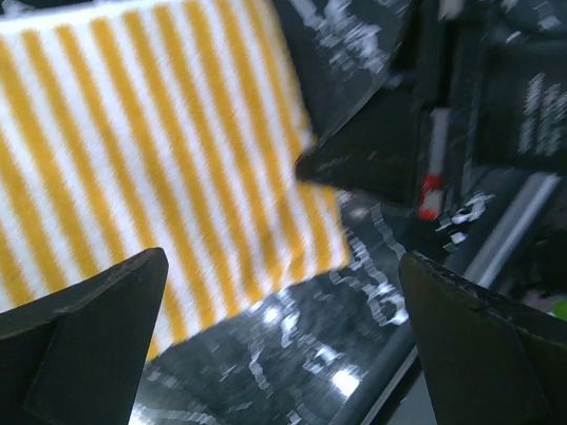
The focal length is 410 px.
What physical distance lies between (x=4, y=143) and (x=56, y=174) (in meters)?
0.025

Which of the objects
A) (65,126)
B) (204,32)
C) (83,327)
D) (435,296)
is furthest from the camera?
(204,32)

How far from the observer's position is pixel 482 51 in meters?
0.157

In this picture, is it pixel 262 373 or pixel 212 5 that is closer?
pixel 212 5

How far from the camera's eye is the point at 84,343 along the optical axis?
0.302ft

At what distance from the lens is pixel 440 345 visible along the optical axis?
11.4 cm

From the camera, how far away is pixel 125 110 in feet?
0.704

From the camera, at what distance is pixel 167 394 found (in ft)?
0.814

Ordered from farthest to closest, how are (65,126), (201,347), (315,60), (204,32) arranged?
(315,60), (201,347), (204,32), (65,126)

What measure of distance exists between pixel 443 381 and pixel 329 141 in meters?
0.146

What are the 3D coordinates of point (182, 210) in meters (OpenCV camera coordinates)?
(-0.056, -0.001, 0.229)

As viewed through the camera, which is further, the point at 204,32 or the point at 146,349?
the point at 204,32

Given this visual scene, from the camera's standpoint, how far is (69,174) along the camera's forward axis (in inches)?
8.03

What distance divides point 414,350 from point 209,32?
0.919 ft

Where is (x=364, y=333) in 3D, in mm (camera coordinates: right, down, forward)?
(61, 91, 308)

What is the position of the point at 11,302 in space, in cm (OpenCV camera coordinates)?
(-12.8, 4.2, 19.3)

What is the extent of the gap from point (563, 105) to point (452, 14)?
56 mm

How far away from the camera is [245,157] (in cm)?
24.9

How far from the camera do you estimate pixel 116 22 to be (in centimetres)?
21.5

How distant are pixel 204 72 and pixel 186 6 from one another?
37mm

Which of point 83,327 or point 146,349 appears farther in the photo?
point 146,349

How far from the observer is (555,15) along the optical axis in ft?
1.270
